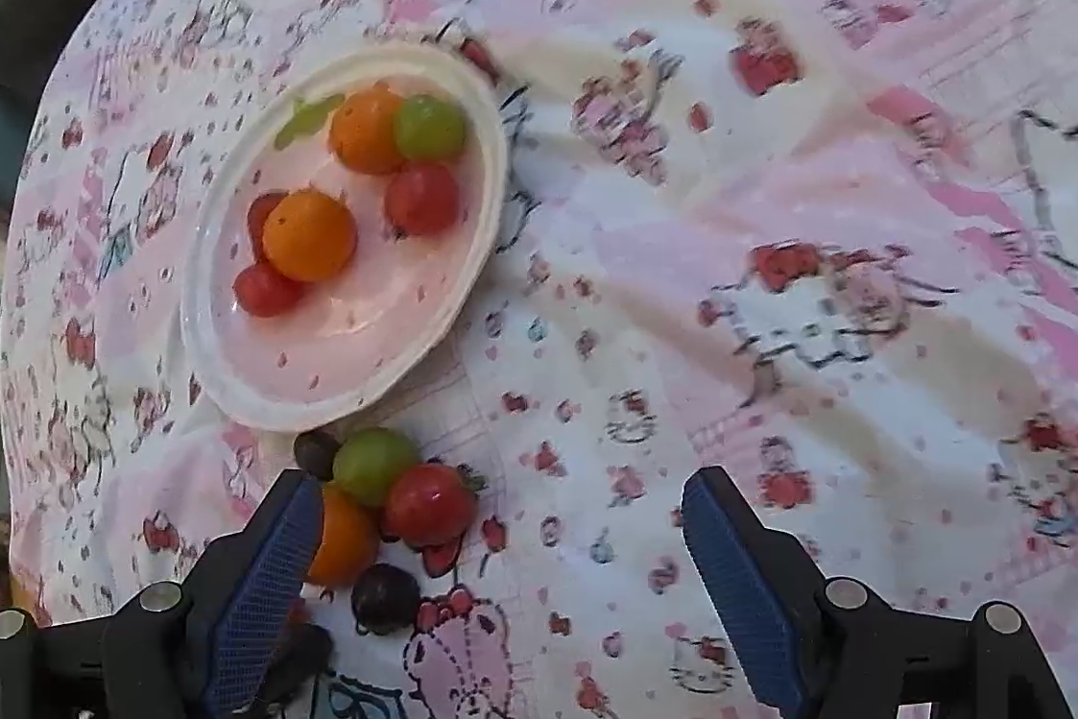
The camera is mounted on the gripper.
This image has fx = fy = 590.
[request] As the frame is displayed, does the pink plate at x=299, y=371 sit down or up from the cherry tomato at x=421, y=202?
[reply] down
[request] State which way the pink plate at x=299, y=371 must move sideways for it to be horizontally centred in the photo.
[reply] right
